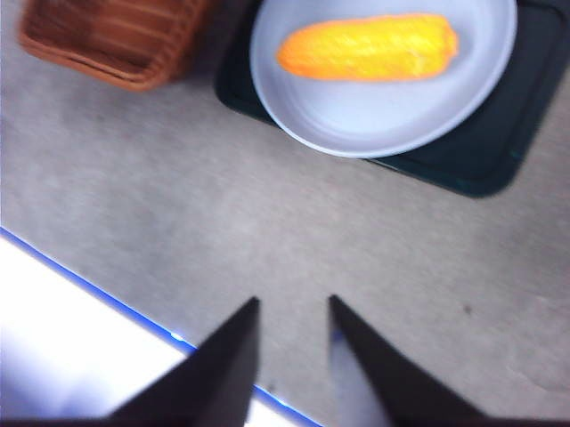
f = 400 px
Is the corn over 90 millimeters wide? True or false? Answer: False
Using the basket located at 135,44 as the anchor, which vertical direction in the image is the plate located at 345,119? Answer up or down. Answer: down
For the plate located at 345,119, the stationary target, which direction must the basket located at 135,44 be moved horizontally in the image? Answer: right
